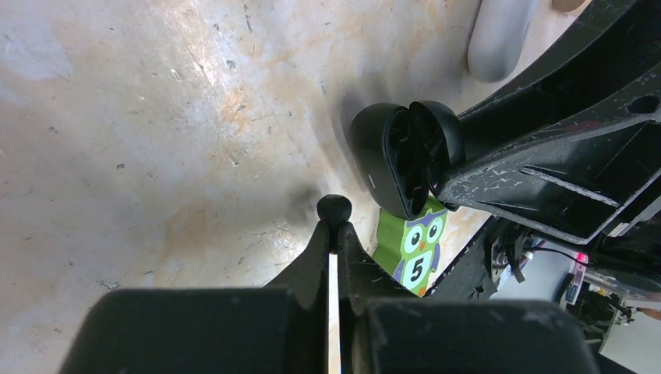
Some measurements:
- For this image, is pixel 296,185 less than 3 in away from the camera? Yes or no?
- no
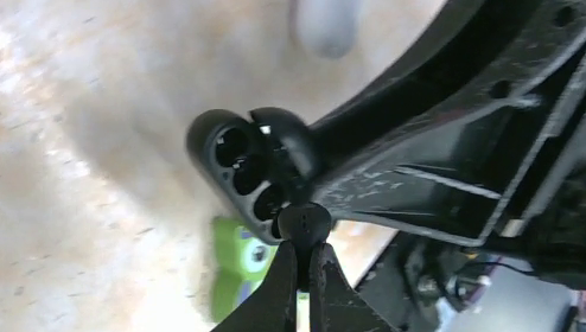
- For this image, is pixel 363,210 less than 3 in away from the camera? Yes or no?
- no
